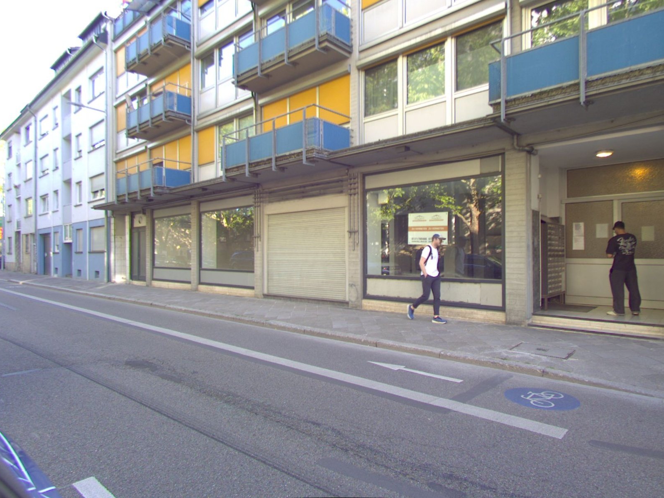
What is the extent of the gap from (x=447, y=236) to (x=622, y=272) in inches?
128

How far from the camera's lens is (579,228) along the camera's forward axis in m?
9.22

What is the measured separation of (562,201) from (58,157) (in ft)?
100

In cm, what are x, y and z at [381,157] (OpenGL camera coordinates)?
(116, 206, -957)

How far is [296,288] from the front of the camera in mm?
12124

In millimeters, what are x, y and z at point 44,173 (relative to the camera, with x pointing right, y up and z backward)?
(-21681, 5553, -31776)

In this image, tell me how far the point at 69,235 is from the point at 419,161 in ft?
84.9

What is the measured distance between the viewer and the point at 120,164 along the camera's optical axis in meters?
21.1

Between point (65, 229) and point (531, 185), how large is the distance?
29102mm

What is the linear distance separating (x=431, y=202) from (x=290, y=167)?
7128 millimetres

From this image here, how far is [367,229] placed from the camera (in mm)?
10432

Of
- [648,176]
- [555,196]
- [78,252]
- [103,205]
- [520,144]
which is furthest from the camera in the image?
[78,252]

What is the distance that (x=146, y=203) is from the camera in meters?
17.3

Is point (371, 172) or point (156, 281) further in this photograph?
point (156, 281)

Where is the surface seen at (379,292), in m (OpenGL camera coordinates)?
(1.16, -1.04, -10.11)

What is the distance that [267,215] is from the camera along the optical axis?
13047 mm

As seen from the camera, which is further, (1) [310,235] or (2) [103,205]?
(2) [103,205]

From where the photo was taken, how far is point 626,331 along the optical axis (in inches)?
268

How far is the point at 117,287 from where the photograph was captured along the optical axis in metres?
19.6

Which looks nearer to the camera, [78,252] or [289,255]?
[289,255]

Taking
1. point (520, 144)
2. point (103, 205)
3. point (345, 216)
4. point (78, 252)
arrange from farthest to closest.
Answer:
point (78, 252) → point (103, 205) → point (345, 216) → point (520, 144)

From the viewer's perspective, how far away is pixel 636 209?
8.52 m

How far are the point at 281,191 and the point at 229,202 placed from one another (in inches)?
113
